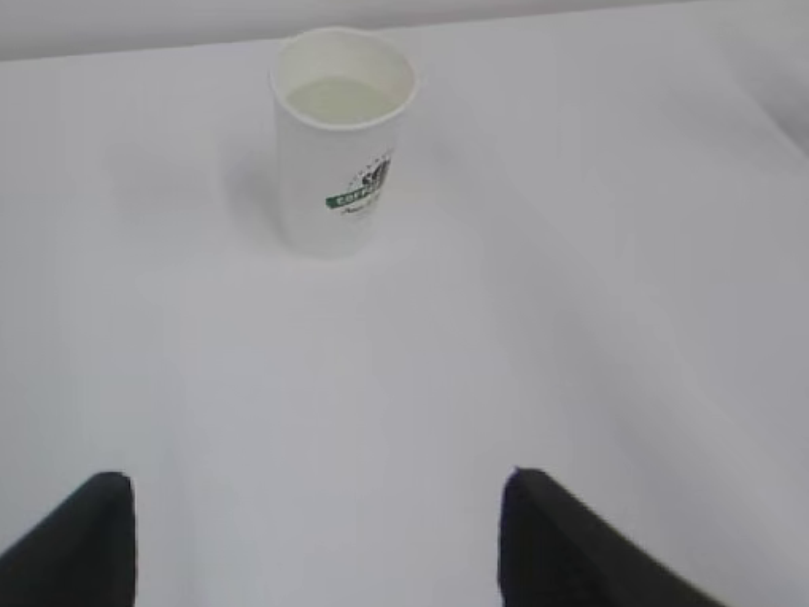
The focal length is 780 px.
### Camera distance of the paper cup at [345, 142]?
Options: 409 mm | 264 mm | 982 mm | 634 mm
409 mm

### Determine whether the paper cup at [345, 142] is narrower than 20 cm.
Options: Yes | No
Yes

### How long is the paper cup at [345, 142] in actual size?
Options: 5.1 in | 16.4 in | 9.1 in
5.1 in

